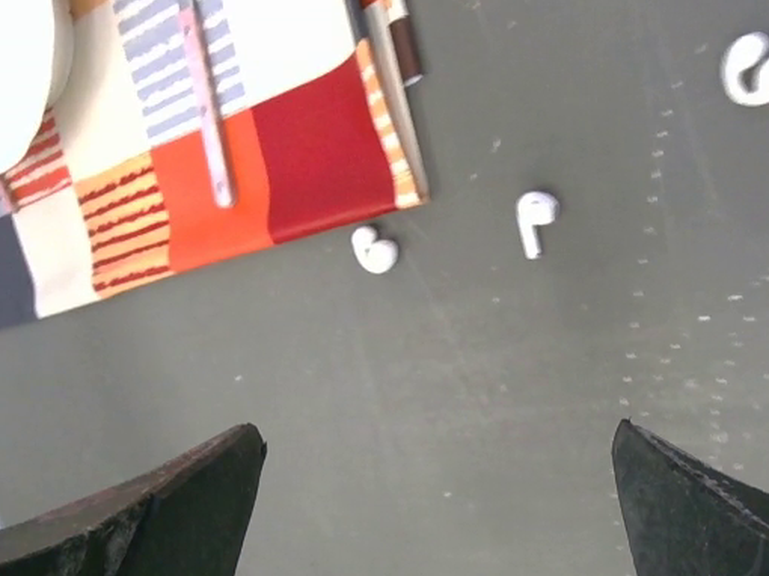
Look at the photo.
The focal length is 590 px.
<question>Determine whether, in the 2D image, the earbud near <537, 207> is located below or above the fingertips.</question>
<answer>Above</answer>
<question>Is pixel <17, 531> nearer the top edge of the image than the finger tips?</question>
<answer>Nope</answer>
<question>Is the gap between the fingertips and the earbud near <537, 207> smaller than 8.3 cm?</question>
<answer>Nope</answer>
